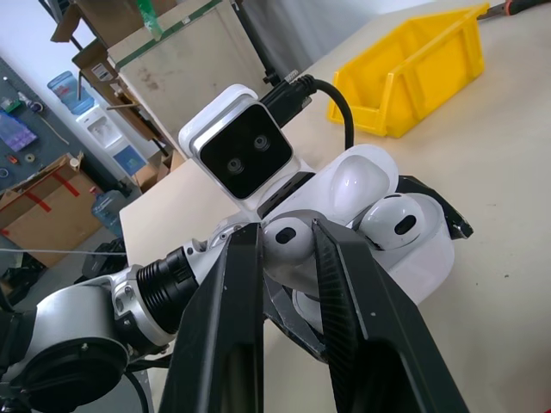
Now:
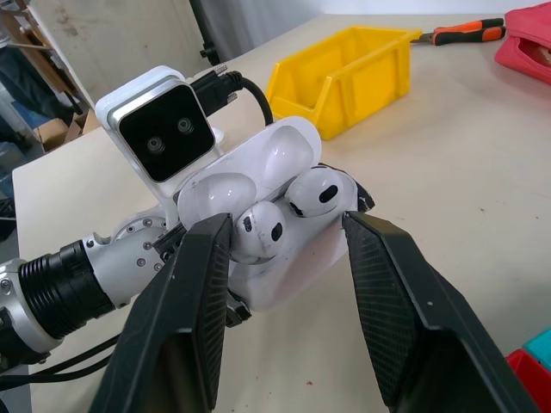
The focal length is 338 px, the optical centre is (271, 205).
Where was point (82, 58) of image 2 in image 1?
[163, 106]
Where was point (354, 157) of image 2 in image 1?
[429, 148]
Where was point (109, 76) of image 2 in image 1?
[187, 117]
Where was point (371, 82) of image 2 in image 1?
[437, 69]
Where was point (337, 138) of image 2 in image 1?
[408, 134]
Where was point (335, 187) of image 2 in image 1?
moved
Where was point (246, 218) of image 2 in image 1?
moved
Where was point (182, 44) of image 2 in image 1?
[245, 75]
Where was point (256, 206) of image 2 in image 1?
moved
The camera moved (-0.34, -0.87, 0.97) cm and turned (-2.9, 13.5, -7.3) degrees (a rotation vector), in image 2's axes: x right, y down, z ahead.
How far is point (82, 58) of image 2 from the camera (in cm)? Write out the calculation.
In image 1: (163, 106)
Lens distortion: small
With the camera's turn undone = (163, 106) rotated by (2.9, -13.5, 7.3) degrees = (81, 55)
Shift in y = 55 - 58 = -3 px, too small to triangulate
Depth ~ 91.2 cm
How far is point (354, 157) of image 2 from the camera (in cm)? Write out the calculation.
In image 1: (429, 148)
Lens distortion: small
With the camera's turn undone = (429, 148) rotated by (2.9, -13.5, 7.3) degrees = (348, 150)
Shift in y = 150 - 157 = -7 px, too small to triangulate
Depth ~ 37.0 cm
